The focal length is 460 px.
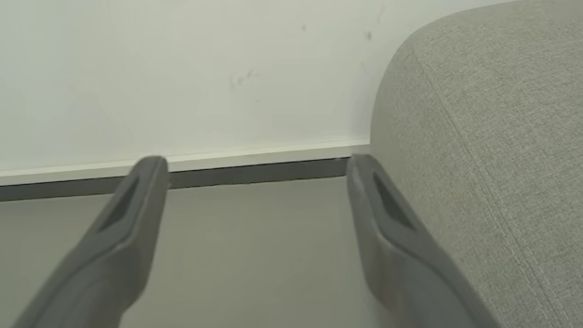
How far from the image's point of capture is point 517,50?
0.374m

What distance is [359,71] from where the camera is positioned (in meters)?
0.669

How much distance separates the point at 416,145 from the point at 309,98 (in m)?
0.329

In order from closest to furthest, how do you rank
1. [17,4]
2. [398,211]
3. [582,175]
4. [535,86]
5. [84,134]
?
[398,211]
[582,175]
[535,86]
[17,4]
[84,134]

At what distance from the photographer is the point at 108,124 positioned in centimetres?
73.5

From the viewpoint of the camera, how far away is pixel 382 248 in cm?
8.8

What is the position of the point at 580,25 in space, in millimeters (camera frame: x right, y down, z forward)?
(244, -117, 384)

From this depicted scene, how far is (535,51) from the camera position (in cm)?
36.7

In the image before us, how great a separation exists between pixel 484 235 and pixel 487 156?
0.057 metres

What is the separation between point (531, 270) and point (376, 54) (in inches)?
18.11

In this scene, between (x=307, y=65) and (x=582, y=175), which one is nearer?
(x=582, y=175)

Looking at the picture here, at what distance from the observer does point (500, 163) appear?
0.979 feet

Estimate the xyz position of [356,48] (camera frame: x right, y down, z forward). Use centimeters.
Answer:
(9.3, -16.5, 65.0)

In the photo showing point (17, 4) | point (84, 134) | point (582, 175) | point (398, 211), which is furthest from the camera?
point (84, 134)

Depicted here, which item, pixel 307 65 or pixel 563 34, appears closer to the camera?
pixel 563 34

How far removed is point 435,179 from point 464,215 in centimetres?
4.9

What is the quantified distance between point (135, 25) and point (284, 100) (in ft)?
0.797

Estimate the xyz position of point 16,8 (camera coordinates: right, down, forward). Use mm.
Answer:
(-392, -222, 621)

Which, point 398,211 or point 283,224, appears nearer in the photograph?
point 398,211

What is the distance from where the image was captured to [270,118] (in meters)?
0.722

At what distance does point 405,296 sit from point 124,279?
0.053 metres

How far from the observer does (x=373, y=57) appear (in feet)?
2.154

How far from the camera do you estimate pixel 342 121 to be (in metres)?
0.721
